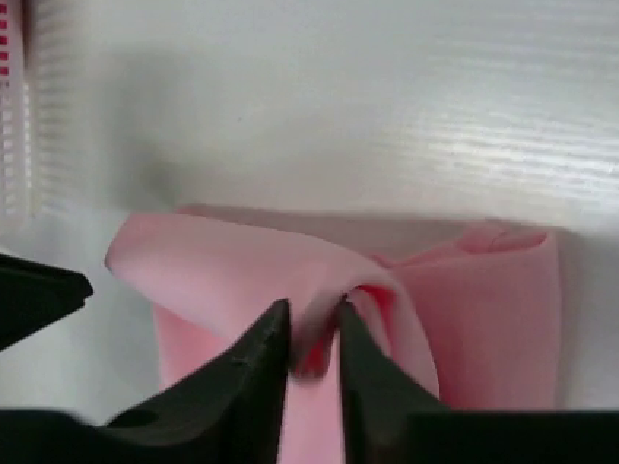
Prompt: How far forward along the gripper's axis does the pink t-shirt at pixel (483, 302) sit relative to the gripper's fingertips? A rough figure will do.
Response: 23 millimeters

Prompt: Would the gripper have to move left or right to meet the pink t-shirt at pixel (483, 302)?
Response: Right

